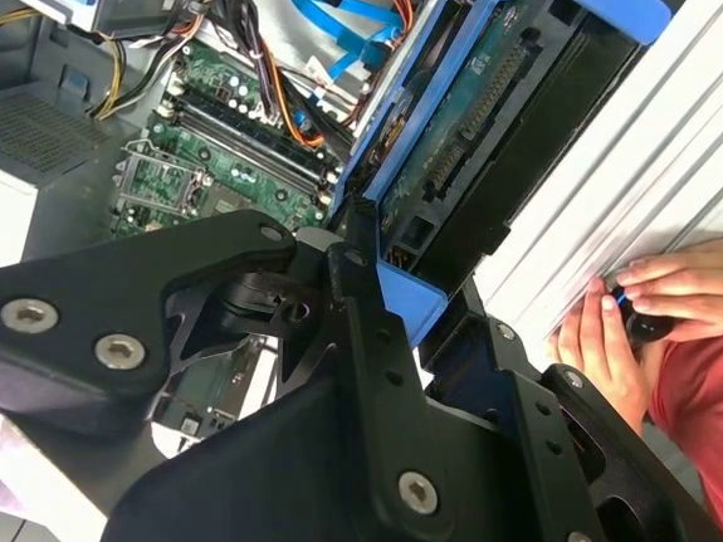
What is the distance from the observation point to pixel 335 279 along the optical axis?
10.5cm

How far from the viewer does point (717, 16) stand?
386mm

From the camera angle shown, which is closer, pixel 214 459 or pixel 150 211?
pixel 214 459

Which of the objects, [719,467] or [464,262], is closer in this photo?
[464,262]

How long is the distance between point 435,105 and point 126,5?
244 millimetres

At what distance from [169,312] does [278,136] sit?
14.09 inches

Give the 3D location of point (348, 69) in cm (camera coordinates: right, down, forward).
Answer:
(-0.9, -14.6, 36.2)

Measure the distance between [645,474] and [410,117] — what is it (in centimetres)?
10.8

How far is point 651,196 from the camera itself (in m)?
0.459

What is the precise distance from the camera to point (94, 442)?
0.214 ft

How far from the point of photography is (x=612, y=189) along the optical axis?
458 mm

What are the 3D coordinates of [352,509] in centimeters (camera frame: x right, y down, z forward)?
(-0.1, 3.0, 6.3)

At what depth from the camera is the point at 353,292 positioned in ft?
0.327

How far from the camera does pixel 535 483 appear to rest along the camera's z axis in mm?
74

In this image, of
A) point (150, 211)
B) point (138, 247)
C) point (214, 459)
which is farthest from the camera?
point (150, 211)

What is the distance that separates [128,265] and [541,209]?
44.5 centimetres

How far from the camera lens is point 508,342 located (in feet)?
0.391

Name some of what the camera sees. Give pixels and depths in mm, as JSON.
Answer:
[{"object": "disk", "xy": [473, 116], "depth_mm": 113}]
